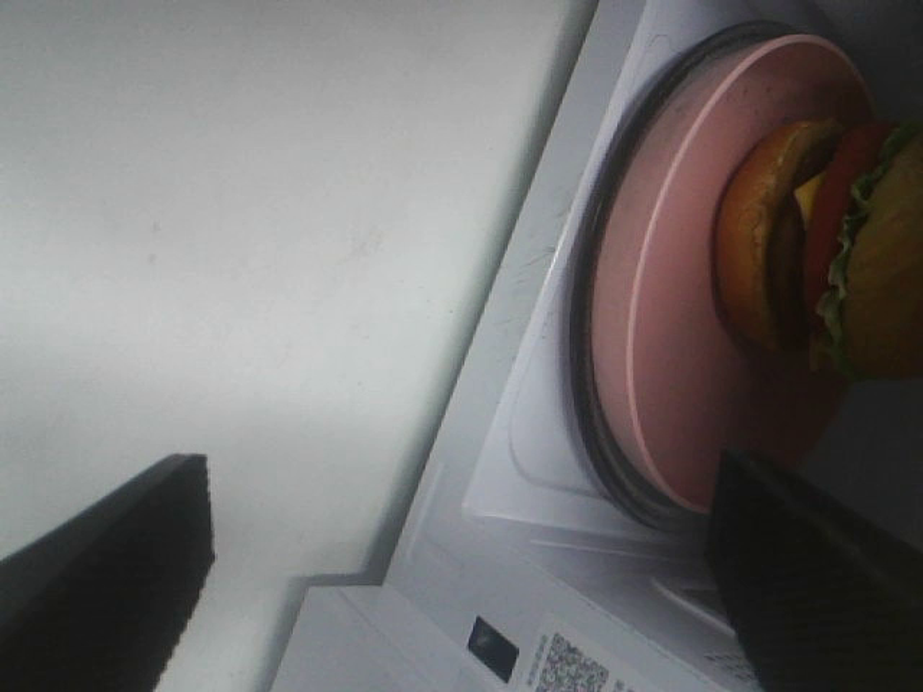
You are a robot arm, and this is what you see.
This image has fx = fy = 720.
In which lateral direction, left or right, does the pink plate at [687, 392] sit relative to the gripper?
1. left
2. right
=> 2
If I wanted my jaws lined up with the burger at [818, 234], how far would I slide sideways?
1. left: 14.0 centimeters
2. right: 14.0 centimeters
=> 2
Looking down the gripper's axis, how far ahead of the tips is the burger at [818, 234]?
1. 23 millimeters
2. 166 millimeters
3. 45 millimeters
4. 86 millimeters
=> 2
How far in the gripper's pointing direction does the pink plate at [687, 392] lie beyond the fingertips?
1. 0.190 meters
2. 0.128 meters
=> 1
